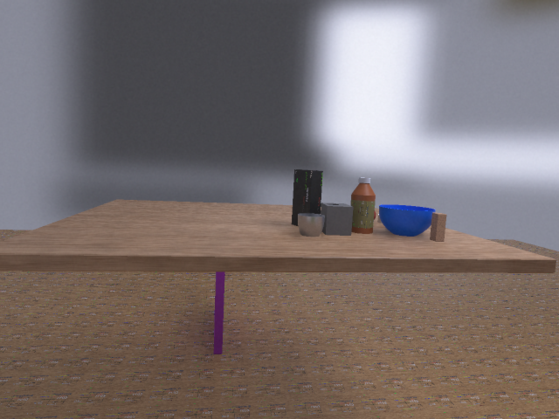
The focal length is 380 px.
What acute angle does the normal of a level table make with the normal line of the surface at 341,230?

90°

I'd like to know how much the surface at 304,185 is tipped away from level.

90°

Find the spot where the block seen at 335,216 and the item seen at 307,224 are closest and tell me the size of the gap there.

0.3 in

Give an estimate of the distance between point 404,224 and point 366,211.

3.9 in

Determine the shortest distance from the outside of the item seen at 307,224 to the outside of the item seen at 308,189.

2.0 in

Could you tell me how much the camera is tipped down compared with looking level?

7°

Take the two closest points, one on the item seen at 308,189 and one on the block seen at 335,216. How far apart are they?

0.5 in

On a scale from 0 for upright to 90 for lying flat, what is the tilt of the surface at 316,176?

0°

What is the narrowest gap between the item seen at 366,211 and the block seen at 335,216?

0.5 in

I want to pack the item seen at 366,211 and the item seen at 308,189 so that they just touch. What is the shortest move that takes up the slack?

3.1 in

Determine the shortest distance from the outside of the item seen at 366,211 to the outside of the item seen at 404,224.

0.5 in

